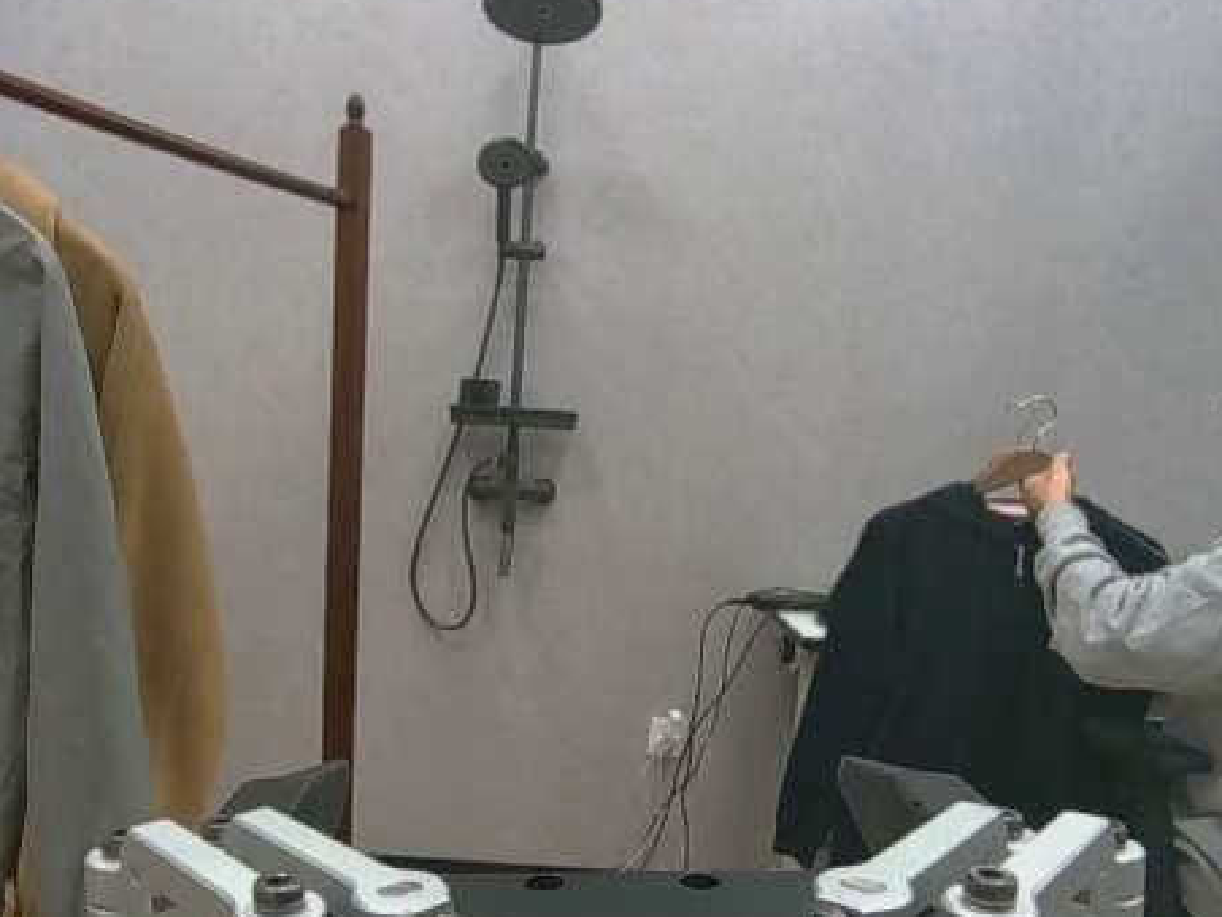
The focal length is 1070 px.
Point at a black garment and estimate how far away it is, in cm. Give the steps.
Pixel: (936, 677)
Edge pixels: (823, 658), (1082, 724)
Apparent size = sqrt((1082 - 823)^2 + (724 - 658)^2) = 267 px
True size: about 38.4 cm
Depth = focal length * true size / apparent size = 1070 * 38.4 / 267 = 153.9 cm
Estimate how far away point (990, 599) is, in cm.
163.4
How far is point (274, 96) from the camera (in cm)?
236.3
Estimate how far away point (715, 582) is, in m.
2.451
